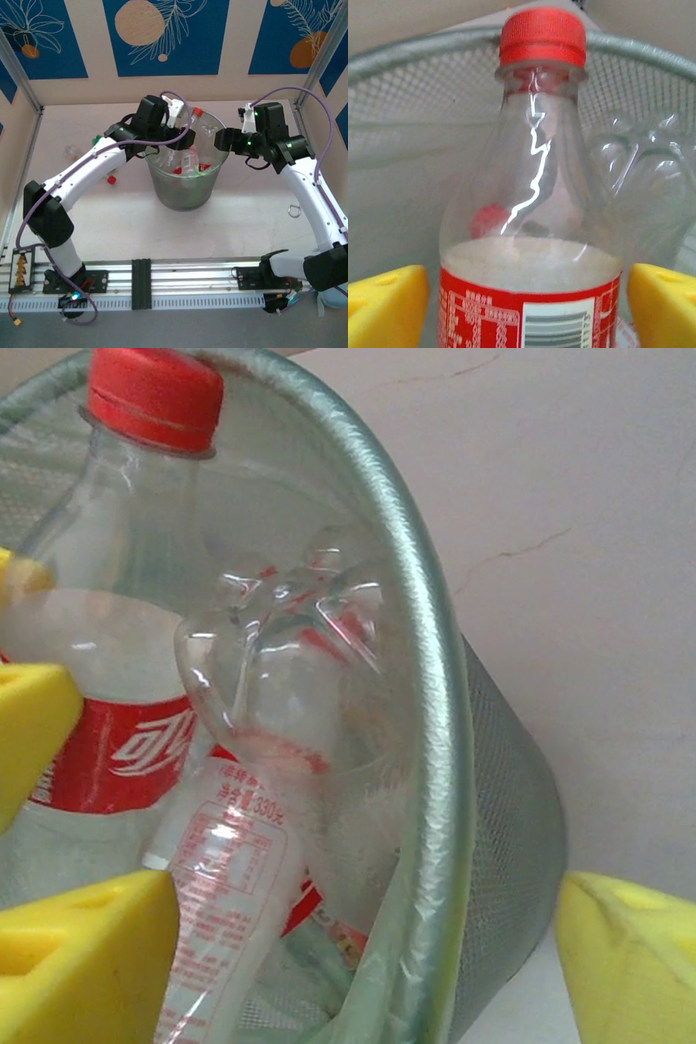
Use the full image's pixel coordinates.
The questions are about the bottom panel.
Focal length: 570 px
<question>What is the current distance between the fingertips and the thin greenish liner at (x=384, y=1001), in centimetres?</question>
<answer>approximately 1.6 cm</answer>
